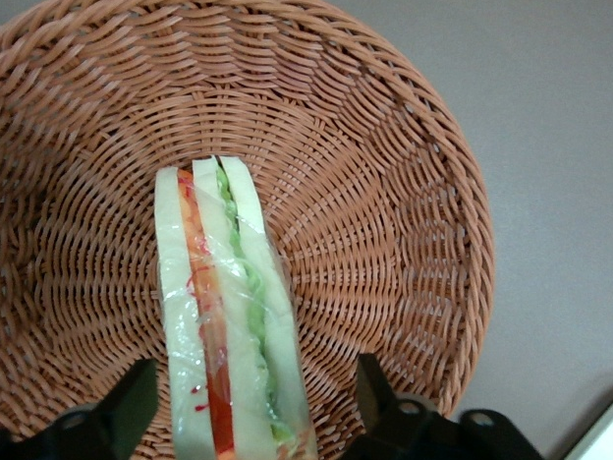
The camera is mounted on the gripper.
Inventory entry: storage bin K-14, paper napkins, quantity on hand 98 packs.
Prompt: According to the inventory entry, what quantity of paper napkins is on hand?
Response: The quantity of paper napkins on hand is 98 packs.

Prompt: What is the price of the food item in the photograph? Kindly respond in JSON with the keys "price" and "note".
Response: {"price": null, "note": "The price cannot be determined from the photograph."}

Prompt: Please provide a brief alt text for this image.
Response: Wrapped sandwich in a wicker basket

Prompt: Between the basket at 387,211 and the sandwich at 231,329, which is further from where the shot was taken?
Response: the basket

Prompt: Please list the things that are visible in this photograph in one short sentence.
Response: A wrapped sandwich, a round wicker basket, a grey surface and two black gripper fingers are visible.

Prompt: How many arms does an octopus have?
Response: An octopus has eight arms.

